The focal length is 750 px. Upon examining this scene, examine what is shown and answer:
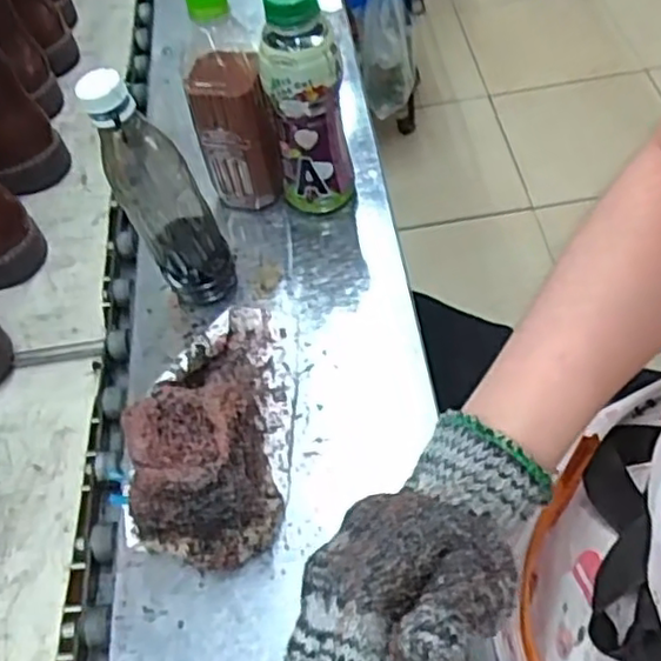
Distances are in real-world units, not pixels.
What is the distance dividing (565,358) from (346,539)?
0.131m

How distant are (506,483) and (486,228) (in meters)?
1.286

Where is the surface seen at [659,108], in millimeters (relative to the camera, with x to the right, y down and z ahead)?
(783, -529, 1753)

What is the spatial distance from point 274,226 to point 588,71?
1.432m

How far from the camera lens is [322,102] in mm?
567

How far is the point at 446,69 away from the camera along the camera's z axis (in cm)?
182.5

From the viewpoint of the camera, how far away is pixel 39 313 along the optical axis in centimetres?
67.1

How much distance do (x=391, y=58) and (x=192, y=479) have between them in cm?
128.4

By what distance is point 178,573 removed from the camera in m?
0.493

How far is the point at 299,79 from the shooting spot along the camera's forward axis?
1.777 feet

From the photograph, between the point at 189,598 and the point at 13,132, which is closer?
the point at 189,598

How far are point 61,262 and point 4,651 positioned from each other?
339mm

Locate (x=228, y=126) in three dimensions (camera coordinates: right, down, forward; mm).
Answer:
(-82, -165, 596)

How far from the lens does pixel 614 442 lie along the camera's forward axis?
38.8 centimetres

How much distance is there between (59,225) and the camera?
72.8 cm

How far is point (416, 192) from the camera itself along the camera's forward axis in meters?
1.620

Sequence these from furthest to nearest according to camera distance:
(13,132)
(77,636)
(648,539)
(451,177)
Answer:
(451,177) > (13,132) > (77,636) > (648,539)

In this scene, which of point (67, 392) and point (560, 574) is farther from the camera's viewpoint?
point (67, 392)

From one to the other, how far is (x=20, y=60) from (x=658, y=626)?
0.764m

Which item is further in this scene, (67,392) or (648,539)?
(67,392)

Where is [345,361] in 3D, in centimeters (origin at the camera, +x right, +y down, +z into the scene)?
(1.1, 2.3, 57.8)

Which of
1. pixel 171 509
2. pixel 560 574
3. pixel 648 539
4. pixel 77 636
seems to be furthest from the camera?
pixel 77 636

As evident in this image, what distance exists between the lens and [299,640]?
0.317 m
